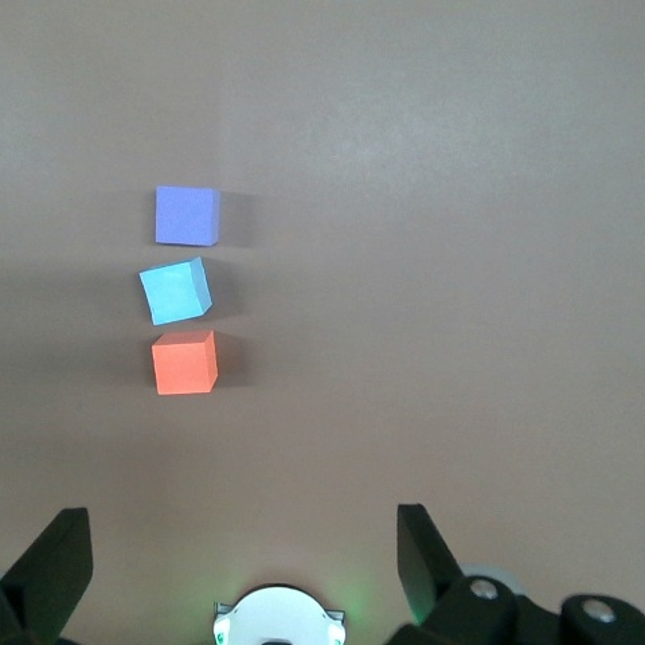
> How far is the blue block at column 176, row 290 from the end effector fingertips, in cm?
43.3
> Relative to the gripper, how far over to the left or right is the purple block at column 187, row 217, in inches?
3.2 to the left
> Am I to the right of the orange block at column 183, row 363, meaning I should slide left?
yes
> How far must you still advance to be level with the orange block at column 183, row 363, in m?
0.433
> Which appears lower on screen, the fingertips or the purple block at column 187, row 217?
the fingertips
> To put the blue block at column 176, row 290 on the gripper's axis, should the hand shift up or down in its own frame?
up
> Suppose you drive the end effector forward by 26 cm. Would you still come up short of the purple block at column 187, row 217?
yes
